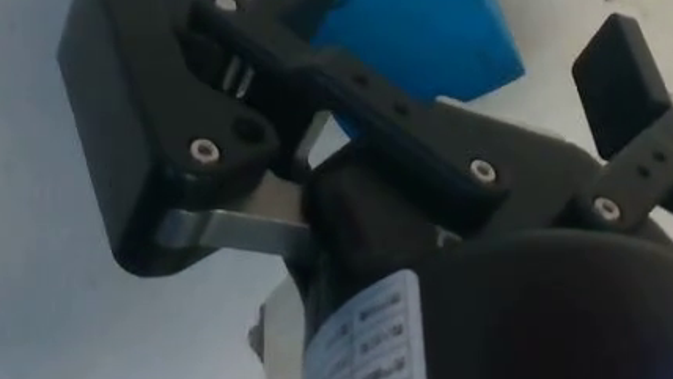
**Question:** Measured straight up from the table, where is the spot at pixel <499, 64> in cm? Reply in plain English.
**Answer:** It's 6 cm up.

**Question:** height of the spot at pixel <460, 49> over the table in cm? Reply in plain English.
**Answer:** It's 6 cm up.

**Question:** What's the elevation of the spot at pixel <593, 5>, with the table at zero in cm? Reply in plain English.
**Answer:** Its height is 0 cm.

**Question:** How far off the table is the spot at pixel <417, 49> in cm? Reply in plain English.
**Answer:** It's 5 cm up.

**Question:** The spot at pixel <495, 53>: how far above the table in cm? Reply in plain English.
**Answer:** Its height is 6 cm.

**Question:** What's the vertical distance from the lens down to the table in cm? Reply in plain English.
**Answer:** It's 23 cm up.

